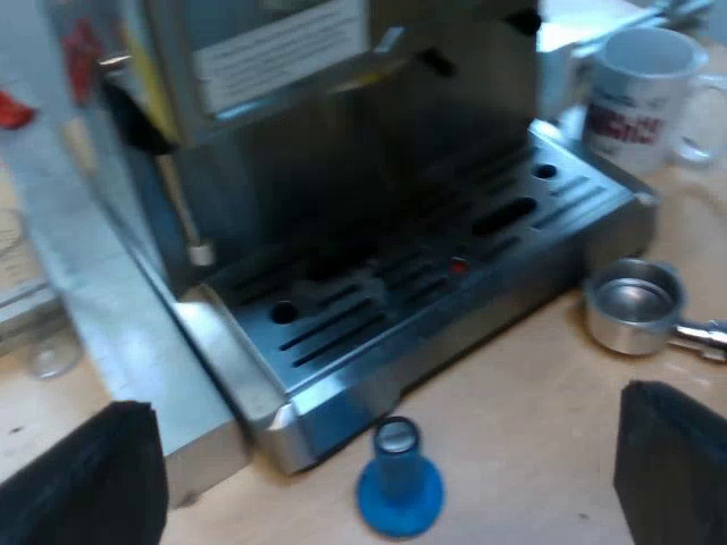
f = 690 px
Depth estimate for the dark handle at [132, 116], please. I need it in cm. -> 35.7cm
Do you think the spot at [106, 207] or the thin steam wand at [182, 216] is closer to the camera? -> the thin steam wand at [182, 216]
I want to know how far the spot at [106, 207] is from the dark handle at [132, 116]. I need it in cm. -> 18.8cm
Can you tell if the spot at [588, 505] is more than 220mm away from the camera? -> yep
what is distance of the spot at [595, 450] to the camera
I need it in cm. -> 41.3cm
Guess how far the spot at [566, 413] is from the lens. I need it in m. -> 0.431m
